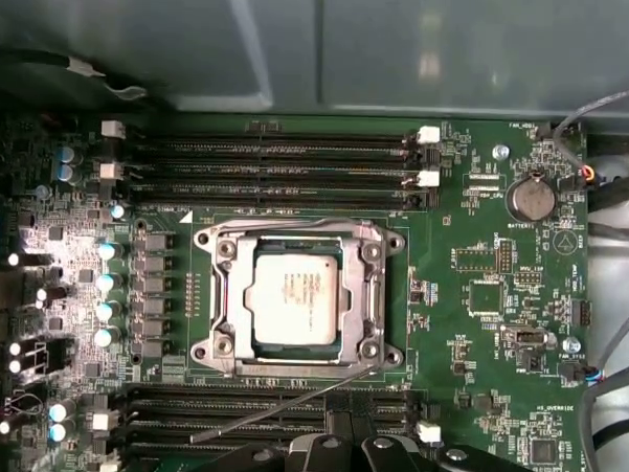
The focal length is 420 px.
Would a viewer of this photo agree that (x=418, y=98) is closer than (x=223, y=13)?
No

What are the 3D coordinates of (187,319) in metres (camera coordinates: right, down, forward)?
(-0.062, 0.041, 0.203)

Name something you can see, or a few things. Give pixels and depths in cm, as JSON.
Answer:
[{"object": "green motherboard", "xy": [486, 295], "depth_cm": 20.1}, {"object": "cpu cover", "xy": [373, 295], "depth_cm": 19.5}]

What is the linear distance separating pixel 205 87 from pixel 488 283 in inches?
6.41

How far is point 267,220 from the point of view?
0.665 feet

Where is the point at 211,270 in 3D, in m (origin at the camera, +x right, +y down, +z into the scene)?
(-0.049, 0.017, 0.199)

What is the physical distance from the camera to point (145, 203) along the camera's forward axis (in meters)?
0.203

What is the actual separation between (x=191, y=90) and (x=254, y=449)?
0.157 metres

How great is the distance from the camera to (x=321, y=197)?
0.202 m

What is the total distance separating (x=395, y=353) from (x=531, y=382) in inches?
2.68

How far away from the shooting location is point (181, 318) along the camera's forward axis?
203 mm

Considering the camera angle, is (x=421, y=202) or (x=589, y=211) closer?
(x=421, y=202)

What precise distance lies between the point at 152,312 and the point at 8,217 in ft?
0.294

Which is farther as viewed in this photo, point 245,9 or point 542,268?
point 542,268

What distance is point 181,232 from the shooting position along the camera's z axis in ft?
0.673

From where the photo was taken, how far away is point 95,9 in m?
0.132

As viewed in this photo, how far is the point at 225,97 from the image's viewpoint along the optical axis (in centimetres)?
19.7

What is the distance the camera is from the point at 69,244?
0.206 meters
